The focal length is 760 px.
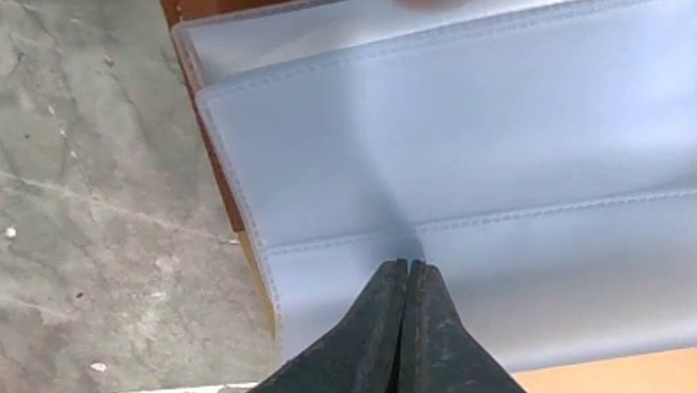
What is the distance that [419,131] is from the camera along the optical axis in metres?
0.144

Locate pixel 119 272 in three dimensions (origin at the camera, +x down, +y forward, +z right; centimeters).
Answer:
(1.6, 17.3, -4.9)

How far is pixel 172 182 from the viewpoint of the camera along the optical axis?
164 millimetres

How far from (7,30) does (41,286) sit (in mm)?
55

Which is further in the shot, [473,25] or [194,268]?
[194,268]

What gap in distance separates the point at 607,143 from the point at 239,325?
0.297 feet

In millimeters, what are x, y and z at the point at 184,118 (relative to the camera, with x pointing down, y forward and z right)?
(-16, 159, -32)

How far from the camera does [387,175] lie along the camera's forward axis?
0.148 meters

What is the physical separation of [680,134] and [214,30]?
90 millimetres

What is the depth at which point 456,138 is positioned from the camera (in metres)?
0.144

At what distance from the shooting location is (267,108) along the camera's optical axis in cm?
14.4

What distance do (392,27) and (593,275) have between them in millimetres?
64

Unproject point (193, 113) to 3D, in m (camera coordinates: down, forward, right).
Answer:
(-0.016, 0.153, -0.030)

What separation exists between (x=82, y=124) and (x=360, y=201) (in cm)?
5.9

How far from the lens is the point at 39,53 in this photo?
0.156m

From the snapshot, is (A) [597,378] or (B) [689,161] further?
(A) [597,378]

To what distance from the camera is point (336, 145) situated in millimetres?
146

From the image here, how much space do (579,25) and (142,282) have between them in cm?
10.7

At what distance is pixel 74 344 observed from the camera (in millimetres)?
180

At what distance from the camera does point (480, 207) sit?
0.492ft

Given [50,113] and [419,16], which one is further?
[50,113]
